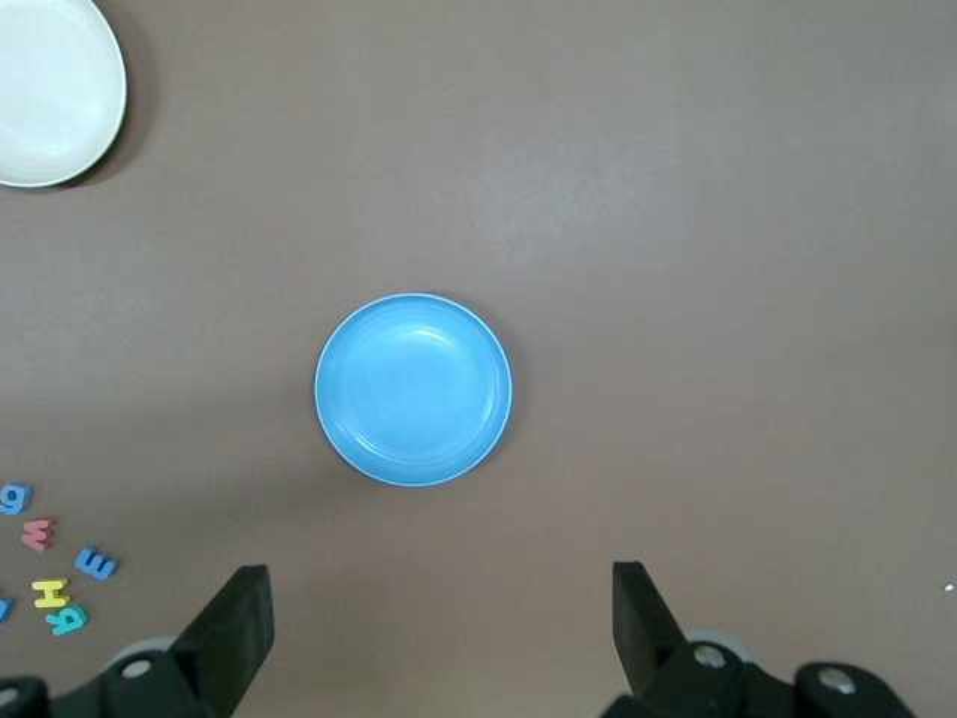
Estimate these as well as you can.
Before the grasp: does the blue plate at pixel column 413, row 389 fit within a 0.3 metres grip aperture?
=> Yes.
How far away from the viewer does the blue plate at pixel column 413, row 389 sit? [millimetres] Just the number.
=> 602
